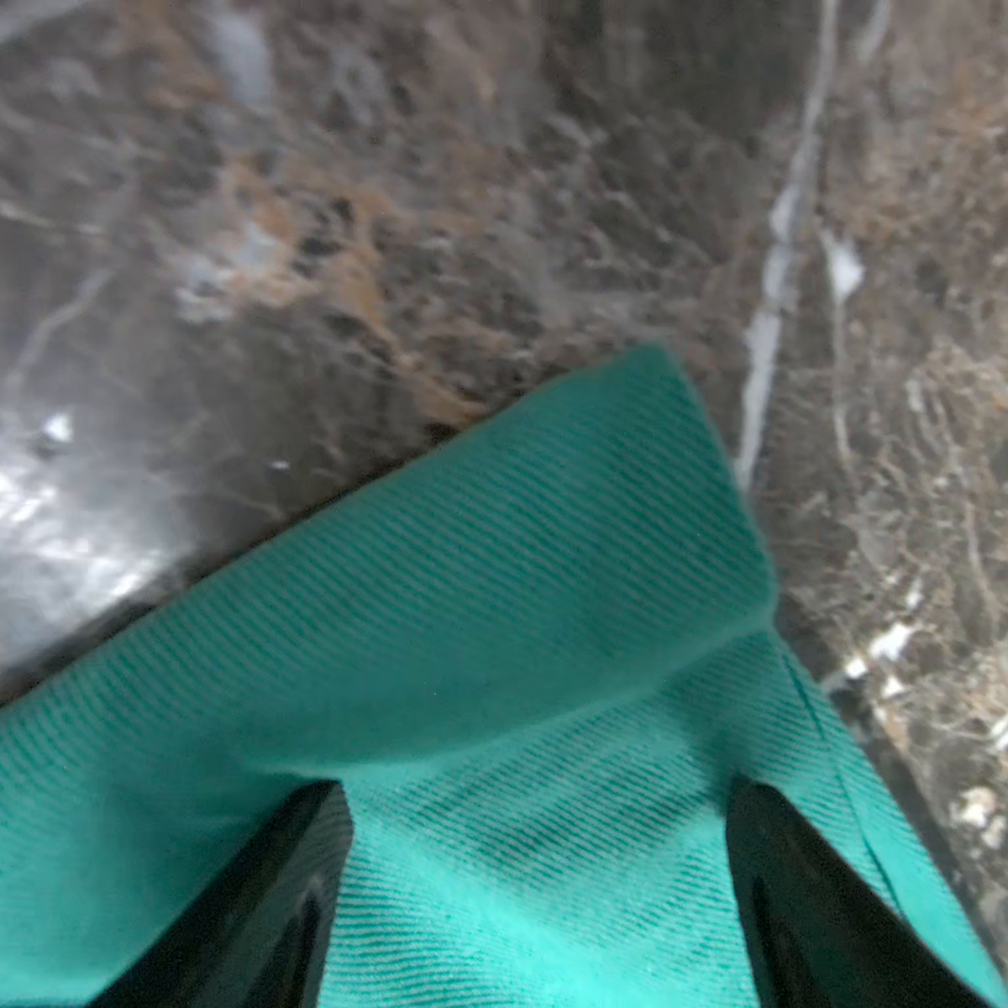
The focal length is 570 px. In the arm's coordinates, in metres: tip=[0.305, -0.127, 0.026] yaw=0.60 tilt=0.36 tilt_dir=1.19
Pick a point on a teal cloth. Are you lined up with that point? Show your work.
Teal cloth: at (542, 831)
Going straight down, the gripper lands at: (530, 800)
Offset right in the image ≈ 0.001 m
Offset up in the image ≈ -0.006 m
Image right, in the arm's axes = (cos(yaw), sin(yaw)) = (cos(0.60), sin(0.60)) = (0.825, 0.565)
Image up, in the arm's axes = (-sin(yaw), cos(yaw)) = (-0.565, 0.825)
Move = offset right · image right + offset up · image up = 0.001 · (0.825, 0.565) + (-0.006) · (-0.565, 0.825) = (0.004, -0.004) m
Goal = tip + move = (0.305, -0.127) + (0.004, -0.004) = (0.309, -0.131) m
Distance to move = √(0.004² + (-0.004)²) = 0.006 m
Lined up (within 0.02 m)? 0.006 < 0.02, so yes
